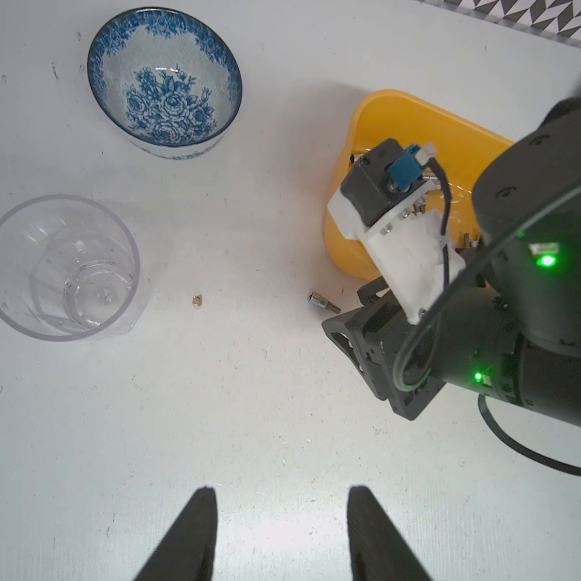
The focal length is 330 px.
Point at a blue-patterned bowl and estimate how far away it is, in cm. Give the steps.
Position in the image: (162, 69)
Endpoints: (117, 125), (214, 32)
Apparent size = √((214 - 117)² + (125 - 32)²) = 134 px
True size ≈ 11.2 cm
Distance from the camera = focal length × true size / apparent size = 330 × 11.2 / 134 = 27.6 cm
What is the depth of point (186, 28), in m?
0.280
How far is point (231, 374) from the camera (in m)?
0.294
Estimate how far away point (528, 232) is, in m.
0.107
